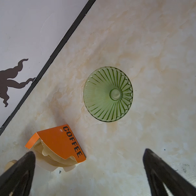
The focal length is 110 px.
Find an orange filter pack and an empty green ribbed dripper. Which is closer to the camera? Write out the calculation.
Orange filter pack: at (60, 144), depth ≈ 27.0 cm
Empty green ribbed dripper: at (107, 94), depth ≈ 24.1 cm
Comparison: 24.1 < 27.0
Closer: empty green ribbed dripper
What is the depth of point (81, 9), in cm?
35.1
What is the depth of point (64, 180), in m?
0.351
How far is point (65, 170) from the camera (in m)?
0.331
